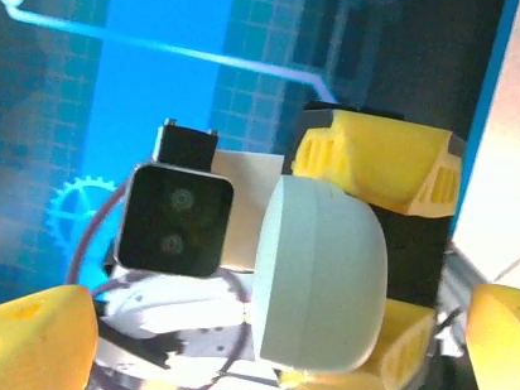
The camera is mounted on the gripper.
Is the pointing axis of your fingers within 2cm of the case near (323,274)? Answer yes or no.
yes
